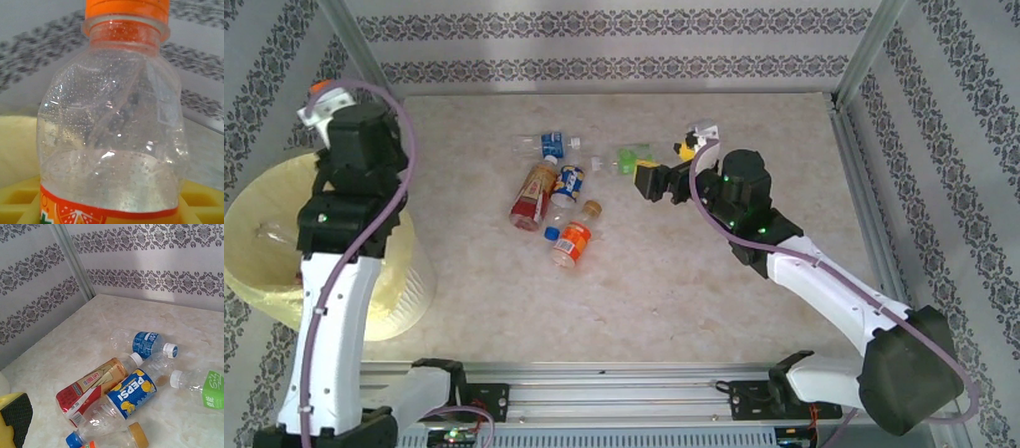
Where is the red-labelled bottle at <90, 388> left-right relative to the gripper fingers, and how far? Compared with the fingertips, the red-labelled bottle at <90, 388> sits off to the side by 3.1 inches to the left.
In 3D, how far are the fingertips from the blue Pepsi-labelled bottle at <130, 390>? Straight-line range from the fingertips to the blue Pepsi-labelled bottle at <130, 390>: 11.2 inches.
In the direction the gripper is pointing, how far off is the red-labelled bottle at <90, 388>? The red-labelled bottle at <90, 388> lies ahead of the gripper tips, along the gripper axis, by 9.0 inches.
